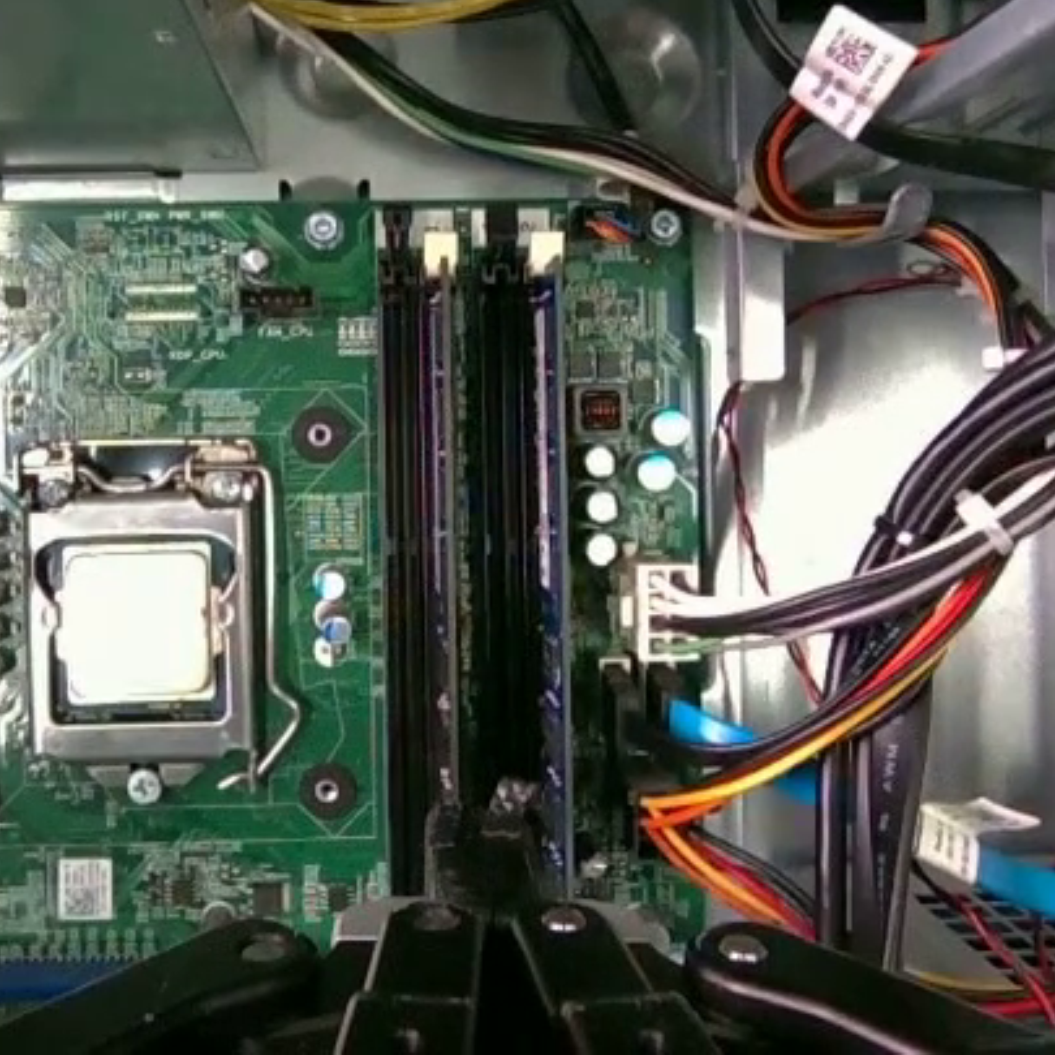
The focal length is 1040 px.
> Can you tell me if the CPU socket at pixel (144, 532) is narrow enough for a gripper that opens to 10 centimeters? (yes/no)
Yes.
> With the wrist camera held in place, toward which side should the CPU socket at pixel (144, 532) be moved to centre it horizontally in the image?
Right.
